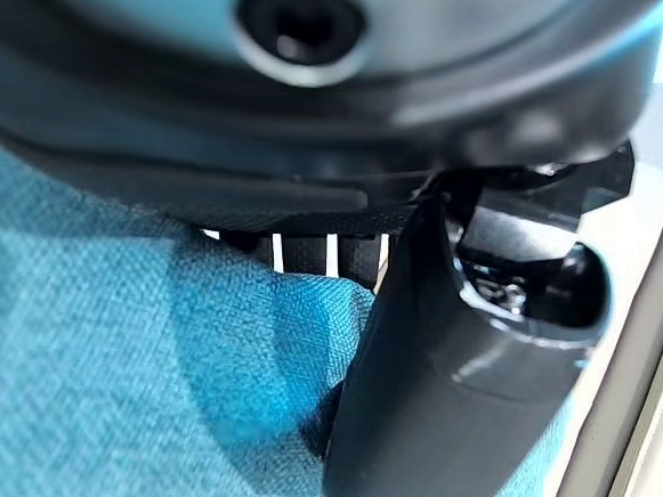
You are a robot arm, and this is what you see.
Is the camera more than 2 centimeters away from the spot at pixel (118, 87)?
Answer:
Yep
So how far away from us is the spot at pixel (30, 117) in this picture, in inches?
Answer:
Around 2.1 inches.
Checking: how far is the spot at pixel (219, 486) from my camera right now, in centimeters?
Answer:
Somewhere near 7.0 centimeters.
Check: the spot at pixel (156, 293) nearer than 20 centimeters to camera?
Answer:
Yep
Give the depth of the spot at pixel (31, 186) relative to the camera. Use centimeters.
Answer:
Looks like 7.1 centimeters.
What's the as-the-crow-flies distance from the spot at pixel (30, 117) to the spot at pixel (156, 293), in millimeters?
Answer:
Around 36 millimeters.
